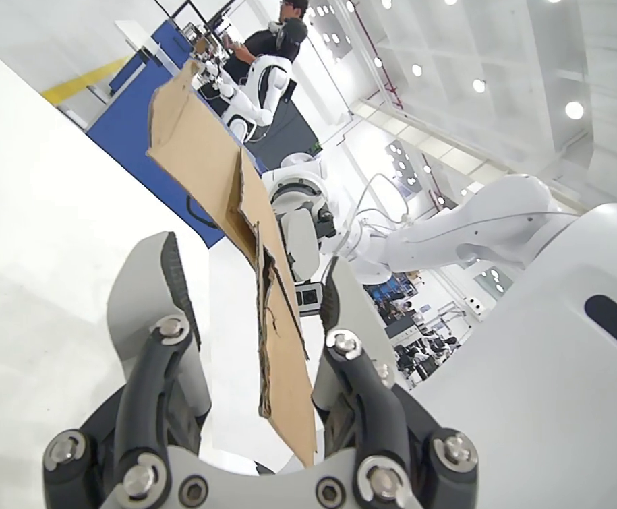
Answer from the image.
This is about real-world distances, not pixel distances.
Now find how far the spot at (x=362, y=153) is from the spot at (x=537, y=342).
21.1 feet

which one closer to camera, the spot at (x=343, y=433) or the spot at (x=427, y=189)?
The spot at (x=343, y=433)

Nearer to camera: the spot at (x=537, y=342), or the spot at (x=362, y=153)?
The spot at (x=537, y=342)

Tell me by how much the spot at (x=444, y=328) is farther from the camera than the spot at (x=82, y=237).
17.6 feet

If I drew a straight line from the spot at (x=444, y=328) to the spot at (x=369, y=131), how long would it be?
12.6 feet

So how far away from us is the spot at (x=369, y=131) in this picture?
21.1 feet

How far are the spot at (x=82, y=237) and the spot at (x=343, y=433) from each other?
1.4 feet

